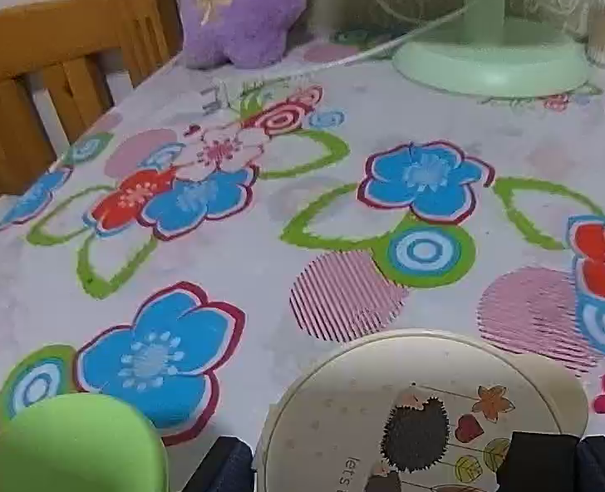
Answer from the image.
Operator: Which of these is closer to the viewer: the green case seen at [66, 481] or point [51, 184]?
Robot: The green case seen at [66, 481].
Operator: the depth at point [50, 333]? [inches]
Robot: About 9.9 inches.
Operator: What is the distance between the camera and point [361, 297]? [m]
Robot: About 0.227 meters.
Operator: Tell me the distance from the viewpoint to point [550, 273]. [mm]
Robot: About 217 millimeters.
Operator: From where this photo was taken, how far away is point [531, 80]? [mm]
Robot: About 354 millimeters.
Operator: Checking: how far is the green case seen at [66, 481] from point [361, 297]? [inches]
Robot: About 5.8 inches.
